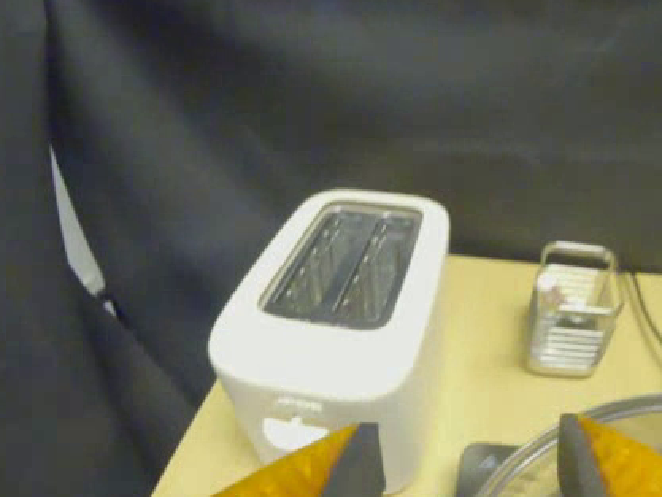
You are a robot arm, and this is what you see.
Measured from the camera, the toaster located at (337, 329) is 11.4 inches away.
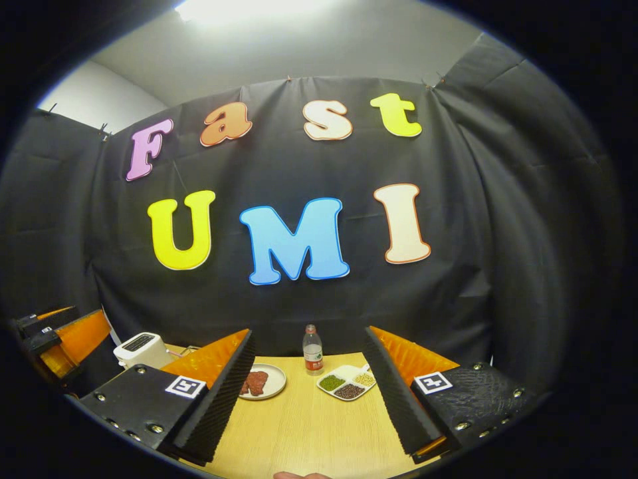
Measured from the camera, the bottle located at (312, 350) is 22.9 inches away.
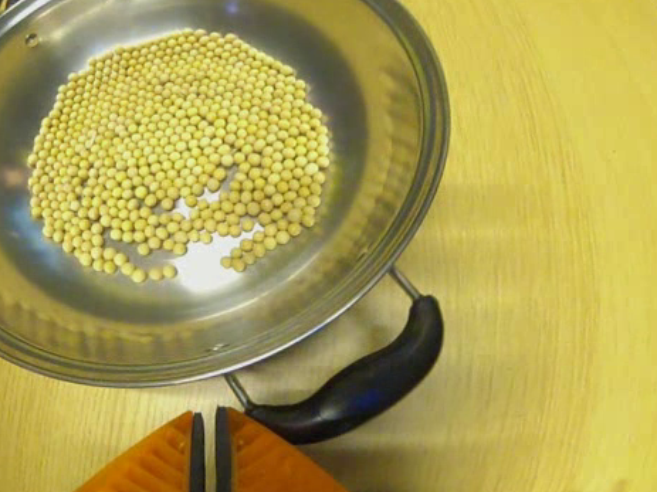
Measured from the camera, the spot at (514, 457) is 7.9 inches away.
